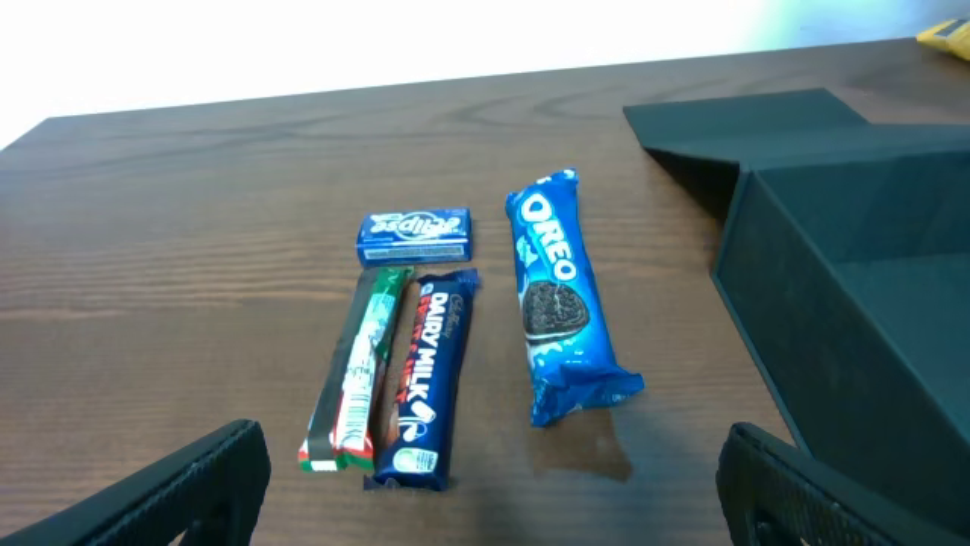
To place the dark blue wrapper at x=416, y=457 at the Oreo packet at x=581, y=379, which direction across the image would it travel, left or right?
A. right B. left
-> A
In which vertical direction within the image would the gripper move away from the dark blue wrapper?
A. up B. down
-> A
